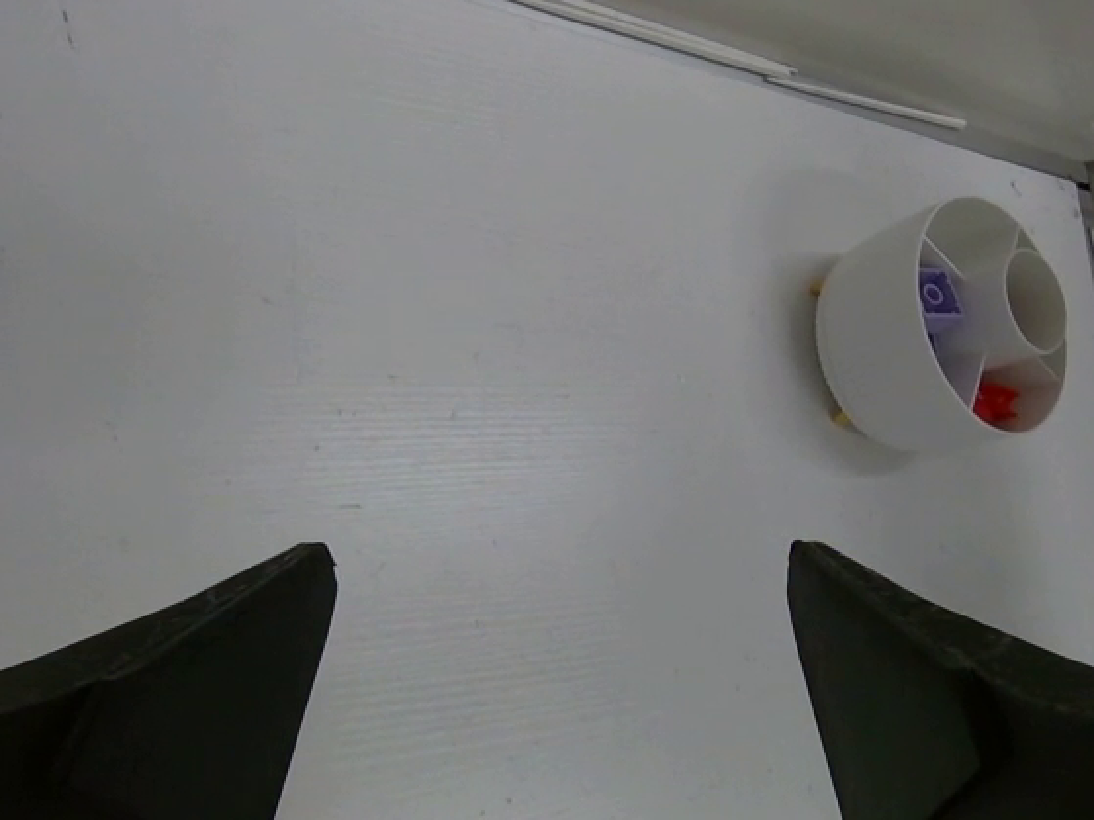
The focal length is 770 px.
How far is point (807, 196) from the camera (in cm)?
52.9
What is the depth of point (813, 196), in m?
0.531
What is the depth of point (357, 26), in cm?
38.1
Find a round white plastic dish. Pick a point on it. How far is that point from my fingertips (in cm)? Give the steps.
Where the fingertips would meet: pixel (554, 558), depth: about 14.9 cm
Round white plastic dish: pixel (907, 394), depth: about 44.5 cm
Forward = object depth - fingertip depth = 44.5 - 14.9 = 29.6 cm
Right of the fingertips: about 19.4 cm
Down from the fingertips: about -6.3 cm
Total distance = sqrt(forward^2 + right^2 + down^2) = sqrt(29.6^2 + 19.4^2 + (-6.3)^2) = 35.9 cm
